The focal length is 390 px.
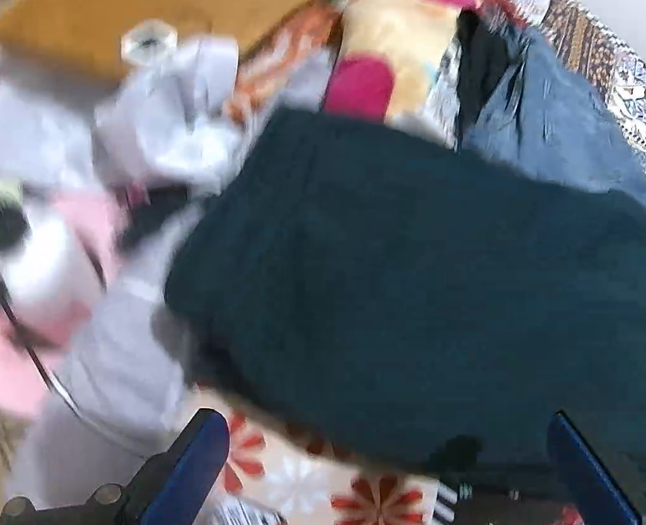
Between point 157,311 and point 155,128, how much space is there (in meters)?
0.14

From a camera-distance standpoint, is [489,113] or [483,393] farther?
[489,113]

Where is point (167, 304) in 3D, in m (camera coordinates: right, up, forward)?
(-0.066, -0.016, 0.154)

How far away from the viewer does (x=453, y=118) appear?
1.120ft

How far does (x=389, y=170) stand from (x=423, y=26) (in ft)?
1.02

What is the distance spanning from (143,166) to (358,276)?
0.19 metres

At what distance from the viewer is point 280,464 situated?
0.514 feet

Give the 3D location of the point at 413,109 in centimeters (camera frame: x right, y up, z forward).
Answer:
(7.0, 12.7, 29.6)

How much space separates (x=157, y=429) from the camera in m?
0.17

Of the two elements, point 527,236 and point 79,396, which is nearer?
point 79,396

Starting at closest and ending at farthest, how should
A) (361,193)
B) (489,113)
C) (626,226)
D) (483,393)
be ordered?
(483,393) → (361,193) → (626,226) → (489,113)

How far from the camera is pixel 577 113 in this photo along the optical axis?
1.301ft

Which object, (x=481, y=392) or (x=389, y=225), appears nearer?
(x=481, y=392)

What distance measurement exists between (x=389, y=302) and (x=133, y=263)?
14.9cm

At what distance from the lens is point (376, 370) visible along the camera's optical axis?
0.520 feet

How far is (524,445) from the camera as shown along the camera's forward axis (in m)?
0.13

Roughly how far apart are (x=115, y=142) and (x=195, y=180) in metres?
0.07

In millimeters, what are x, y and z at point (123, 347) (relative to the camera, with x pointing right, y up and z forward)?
(-107, -41, 183)

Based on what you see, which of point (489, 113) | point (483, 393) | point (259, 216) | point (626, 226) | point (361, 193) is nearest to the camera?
point (483, 393)

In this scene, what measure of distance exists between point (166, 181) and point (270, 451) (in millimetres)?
214

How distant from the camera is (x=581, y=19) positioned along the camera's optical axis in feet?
1.74

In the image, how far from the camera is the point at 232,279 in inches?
6.38

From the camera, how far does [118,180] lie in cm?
30.1
